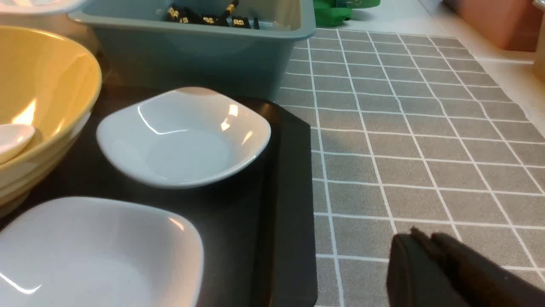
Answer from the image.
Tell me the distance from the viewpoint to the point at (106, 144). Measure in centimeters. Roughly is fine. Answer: 32 centimeters
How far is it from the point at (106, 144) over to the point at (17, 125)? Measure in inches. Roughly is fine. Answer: 4 inches
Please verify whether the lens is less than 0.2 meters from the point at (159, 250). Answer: no
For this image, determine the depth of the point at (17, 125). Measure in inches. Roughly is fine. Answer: 14 inches
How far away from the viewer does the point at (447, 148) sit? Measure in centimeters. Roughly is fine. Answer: 43 centimeters
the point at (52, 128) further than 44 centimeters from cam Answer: no
